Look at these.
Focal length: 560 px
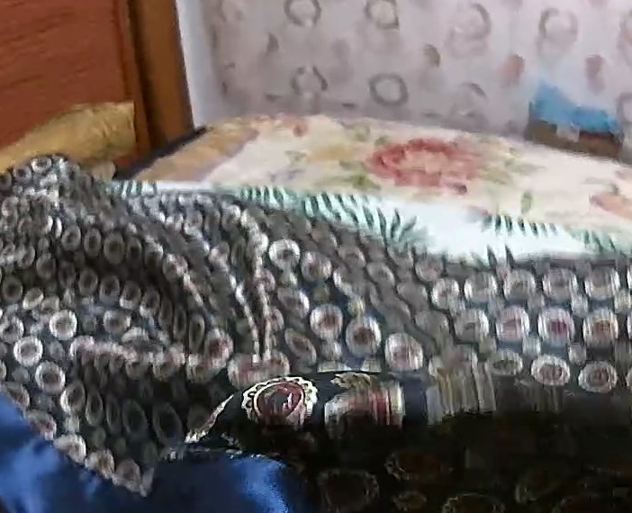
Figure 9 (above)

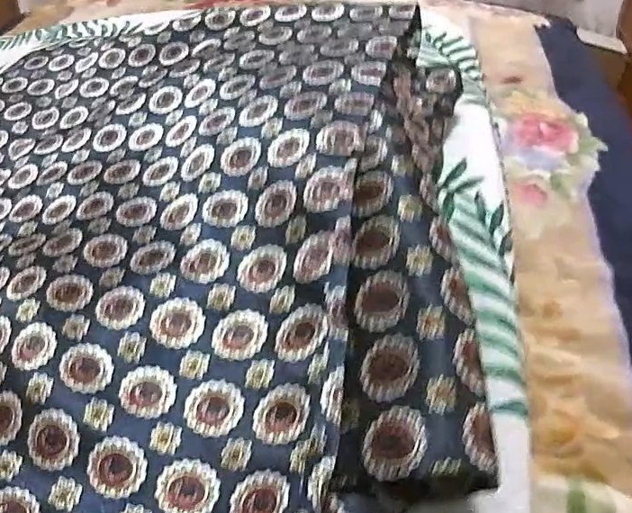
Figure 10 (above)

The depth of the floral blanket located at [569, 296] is 54 cm.
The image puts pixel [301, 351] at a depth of 15 cm.
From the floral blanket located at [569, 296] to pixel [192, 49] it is 45 cm.
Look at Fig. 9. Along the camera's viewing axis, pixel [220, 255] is 31 cm out.
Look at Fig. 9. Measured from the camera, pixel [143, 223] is 34 cm away.
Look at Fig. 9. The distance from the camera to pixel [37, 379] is 23 cm.
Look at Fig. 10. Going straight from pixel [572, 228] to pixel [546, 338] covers 20 cm.
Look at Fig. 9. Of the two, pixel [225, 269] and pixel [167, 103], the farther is pixel [167, 103].
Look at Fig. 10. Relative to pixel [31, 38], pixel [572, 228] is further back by 21 cm.
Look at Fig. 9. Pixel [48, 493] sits 17 cm from the camera.
